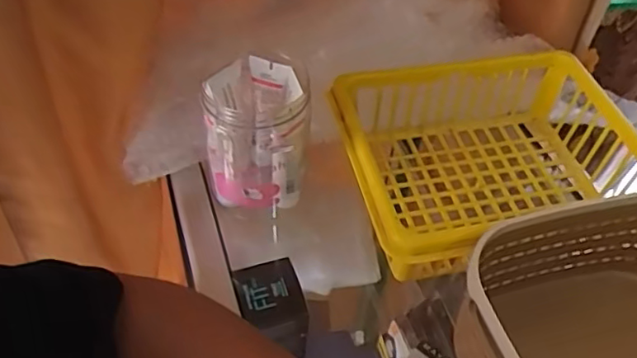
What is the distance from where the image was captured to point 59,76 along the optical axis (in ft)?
1.662

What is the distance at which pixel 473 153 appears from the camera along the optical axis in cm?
60.1

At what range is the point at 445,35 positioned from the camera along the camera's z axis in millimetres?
632

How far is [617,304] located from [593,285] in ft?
0.074

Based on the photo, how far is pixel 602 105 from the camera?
581 millimetres

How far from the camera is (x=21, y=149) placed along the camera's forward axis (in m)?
0.509

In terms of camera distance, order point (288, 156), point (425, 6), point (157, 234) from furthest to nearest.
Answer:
point (157, 234) → point (425, 6) → point (288, 156)

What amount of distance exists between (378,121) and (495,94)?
123 mm

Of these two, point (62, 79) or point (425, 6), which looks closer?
point (62, 79)

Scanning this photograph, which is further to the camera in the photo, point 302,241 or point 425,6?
point 302,241

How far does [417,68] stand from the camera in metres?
0.571

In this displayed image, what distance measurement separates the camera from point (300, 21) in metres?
0.642

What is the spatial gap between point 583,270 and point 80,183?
466mm

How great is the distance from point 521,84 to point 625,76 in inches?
16.87

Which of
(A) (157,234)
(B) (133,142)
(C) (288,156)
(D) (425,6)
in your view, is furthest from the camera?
(A) (157,234)

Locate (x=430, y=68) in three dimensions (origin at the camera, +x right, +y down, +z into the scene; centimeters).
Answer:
(10.7, -10.6, 57.3)

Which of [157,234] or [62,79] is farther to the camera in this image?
[157,234]

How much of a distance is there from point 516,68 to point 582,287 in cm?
22.2

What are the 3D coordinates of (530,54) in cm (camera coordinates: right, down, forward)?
(21.0, -12.4, 59.5)

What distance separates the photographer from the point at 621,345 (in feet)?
1.540

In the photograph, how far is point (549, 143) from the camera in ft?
2.016

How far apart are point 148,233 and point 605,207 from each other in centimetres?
49.8

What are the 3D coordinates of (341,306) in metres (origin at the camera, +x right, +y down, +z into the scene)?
(0.046, 0.258, 1.211)
